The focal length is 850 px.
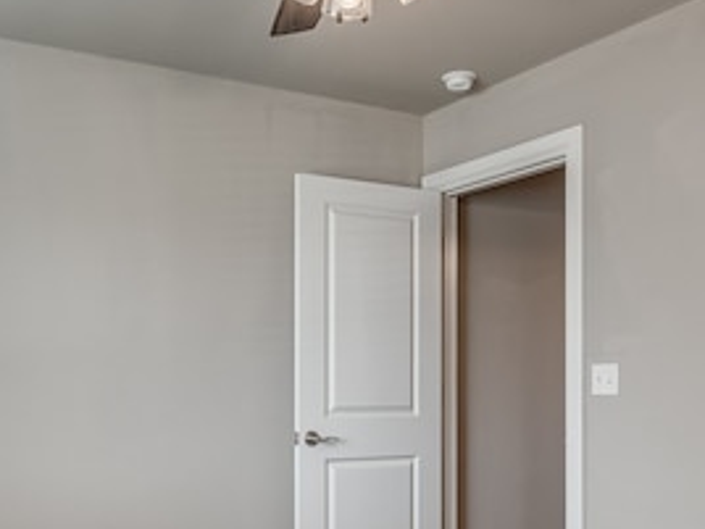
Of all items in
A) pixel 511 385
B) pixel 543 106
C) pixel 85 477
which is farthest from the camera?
pixel 511 385

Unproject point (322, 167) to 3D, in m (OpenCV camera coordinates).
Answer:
(-0.16, -0.42, 3.91)

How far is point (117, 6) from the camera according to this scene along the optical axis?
290cm

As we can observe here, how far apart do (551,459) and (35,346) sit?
2742 millimetres

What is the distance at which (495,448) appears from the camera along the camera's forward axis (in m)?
4.32

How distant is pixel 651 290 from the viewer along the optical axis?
322cm

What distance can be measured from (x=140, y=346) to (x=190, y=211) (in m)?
0.60

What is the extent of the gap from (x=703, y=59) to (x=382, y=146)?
1.40 m

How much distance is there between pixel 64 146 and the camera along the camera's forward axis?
3.18 meters

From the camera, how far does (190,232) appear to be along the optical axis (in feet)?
11.4

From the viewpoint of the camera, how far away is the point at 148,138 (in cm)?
340

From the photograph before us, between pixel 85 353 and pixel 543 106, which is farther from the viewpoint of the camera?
pixel 543 106

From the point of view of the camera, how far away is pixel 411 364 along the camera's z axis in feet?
12.8

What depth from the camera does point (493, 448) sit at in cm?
431

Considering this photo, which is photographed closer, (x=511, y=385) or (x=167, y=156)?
(x=167, y=156)

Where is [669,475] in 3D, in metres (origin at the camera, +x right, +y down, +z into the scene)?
(1.06, 0.74, 3.08)

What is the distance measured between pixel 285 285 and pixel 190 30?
1.13m

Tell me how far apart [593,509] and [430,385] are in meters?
0.92

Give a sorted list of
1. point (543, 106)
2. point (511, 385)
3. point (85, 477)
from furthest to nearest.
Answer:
point (511, 385)
point (543, 106)
point (85, 477)

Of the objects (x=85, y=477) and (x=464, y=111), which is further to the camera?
(x=464, y=111)

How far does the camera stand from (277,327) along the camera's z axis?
3664 millimetres

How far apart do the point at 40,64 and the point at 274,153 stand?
106 centimetres

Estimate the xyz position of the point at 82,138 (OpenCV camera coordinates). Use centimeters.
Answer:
(-104, -48, 323)
